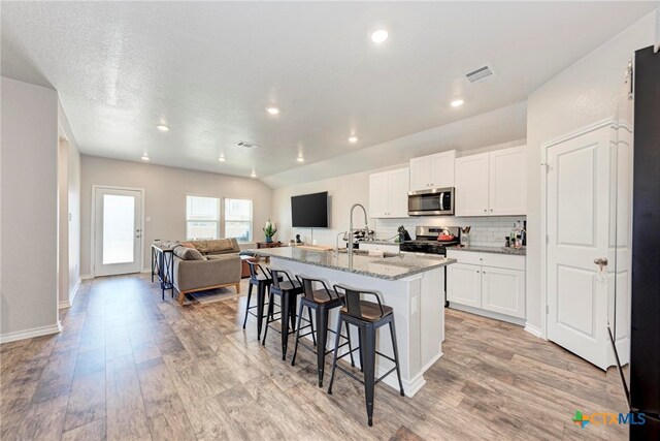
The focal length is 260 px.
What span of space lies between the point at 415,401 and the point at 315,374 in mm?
795

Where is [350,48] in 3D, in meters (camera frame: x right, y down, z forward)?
(0.17, -1.41, 2.13)

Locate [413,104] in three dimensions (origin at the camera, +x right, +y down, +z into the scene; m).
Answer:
(1.01, -1.41, 3.16)

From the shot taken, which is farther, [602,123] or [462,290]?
[462,290]

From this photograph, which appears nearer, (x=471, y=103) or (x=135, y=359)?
(x=135, y=359)

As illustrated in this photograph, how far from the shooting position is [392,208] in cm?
489

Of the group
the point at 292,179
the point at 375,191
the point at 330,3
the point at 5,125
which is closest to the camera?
the point at 330,3

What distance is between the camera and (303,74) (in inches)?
99.7

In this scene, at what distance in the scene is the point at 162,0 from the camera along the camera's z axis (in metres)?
1.66

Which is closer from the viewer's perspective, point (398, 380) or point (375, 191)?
point (398, 380)

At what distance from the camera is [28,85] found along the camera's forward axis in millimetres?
2748

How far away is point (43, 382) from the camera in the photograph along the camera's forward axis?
2020 millimetres

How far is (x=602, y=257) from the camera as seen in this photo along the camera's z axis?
211cm

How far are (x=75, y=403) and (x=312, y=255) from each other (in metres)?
2.04

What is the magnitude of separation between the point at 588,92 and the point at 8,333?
603 cm

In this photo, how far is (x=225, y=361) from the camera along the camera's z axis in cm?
234

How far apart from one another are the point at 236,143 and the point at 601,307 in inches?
205

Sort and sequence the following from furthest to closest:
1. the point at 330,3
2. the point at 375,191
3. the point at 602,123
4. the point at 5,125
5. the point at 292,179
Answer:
the point at 292,179
the point at 375,191
the point at 5,125
the point at 602,123
the point at 330,3

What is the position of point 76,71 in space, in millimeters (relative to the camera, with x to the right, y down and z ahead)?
(-2437, -1429, 2492)

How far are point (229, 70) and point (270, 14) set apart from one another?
2.82 ft

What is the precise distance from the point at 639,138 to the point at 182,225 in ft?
26.2

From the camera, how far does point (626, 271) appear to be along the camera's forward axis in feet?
2.14

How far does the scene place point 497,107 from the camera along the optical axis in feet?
10.6
